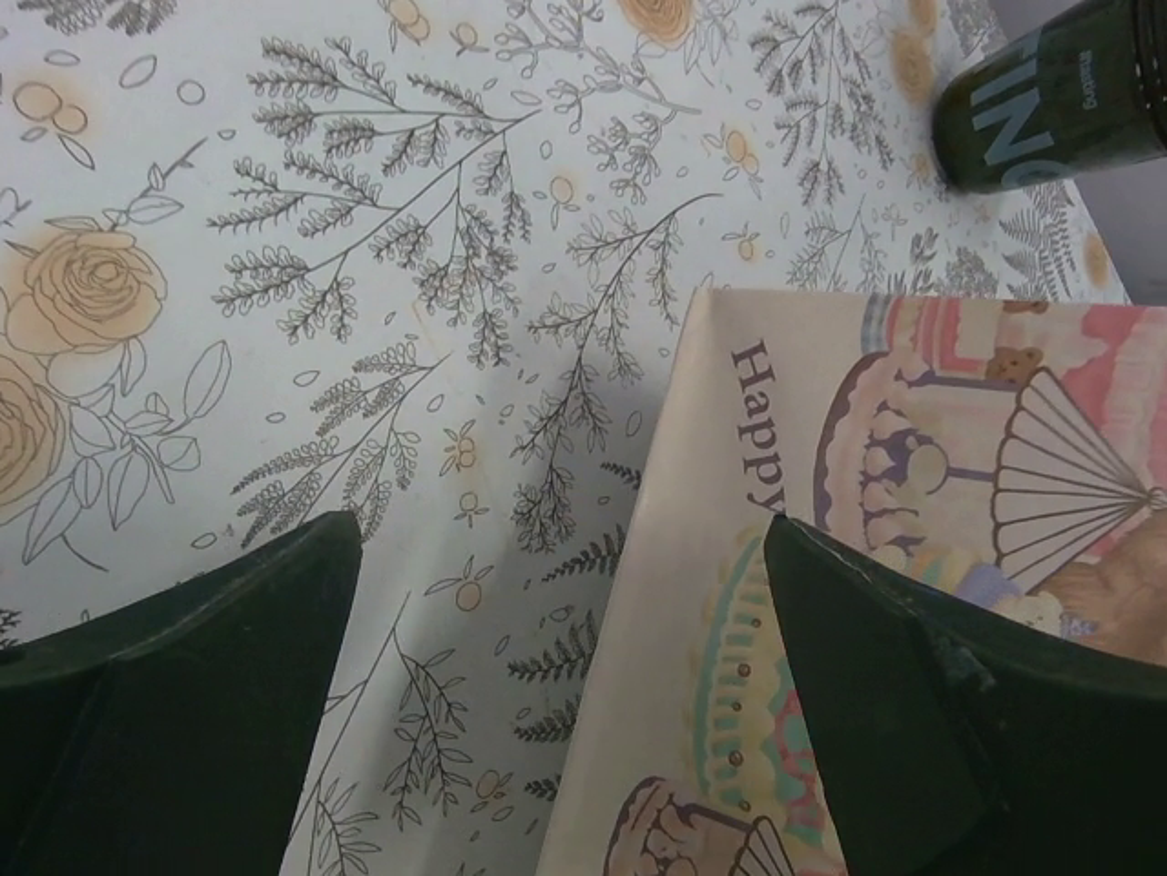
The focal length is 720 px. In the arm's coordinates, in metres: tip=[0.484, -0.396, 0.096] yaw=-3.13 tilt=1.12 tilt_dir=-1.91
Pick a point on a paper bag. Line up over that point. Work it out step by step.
Paper bag: pixel (821, 420)
Going straight down, the gripper lands at: (427, 533)
Error right in the image ≈ 0.053 m
Error up in the image ≈ 0.025 m
Image right, in the arm's axes = (cos(yaw), sin(yaw)) = (cos(-3.13), sin(-3.13)) = (-1.000, -0.012)
Image up, in the arm's axes = (-sin(yaw), cos(yaw)) = (0.012, -1.000)
Move = error right · image right + error up · image up = 0.053 · (-1.000, -0.012) + 0.025 · (0.012, -1.000) = (-0.053, -0.026) m
Target = tip + move = (0.484, -0.396) + (-0.053, -0.026) = (0.431, -0.422) m
Distance to move = √((-0.053)² + (-0.026)²) = 0.059 m
Lined up before the move (within 0.02 m)? 0.059 ≥ 0.02, so no
